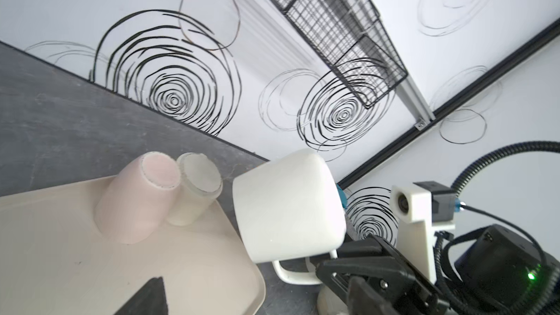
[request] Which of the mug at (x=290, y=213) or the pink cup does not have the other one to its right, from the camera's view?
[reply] The mug
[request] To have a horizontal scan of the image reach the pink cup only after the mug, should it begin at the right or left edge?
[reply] Right
